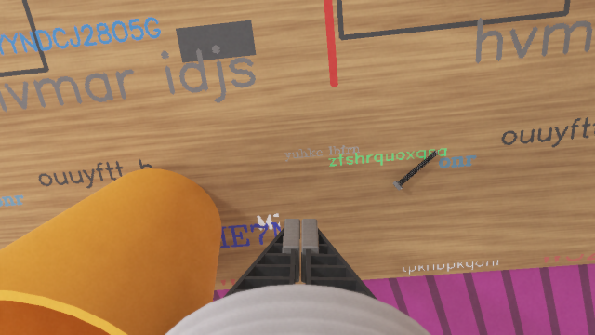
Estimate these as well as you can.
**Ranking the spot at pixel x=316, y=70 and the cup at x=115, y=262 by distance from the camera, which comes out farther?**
the spot at pixel x=316, y=70

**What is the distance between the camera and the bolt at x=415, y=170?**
20.2 cm

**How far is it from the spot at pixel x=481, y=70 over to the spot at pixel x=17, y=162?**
22.5 cm

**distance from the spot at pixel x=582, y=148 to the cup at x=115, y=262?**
20.5 cm

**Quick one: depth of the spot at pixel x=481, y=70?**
18.7 cm

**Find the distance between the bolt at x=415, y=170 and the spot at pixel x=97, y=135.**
15.3 cm

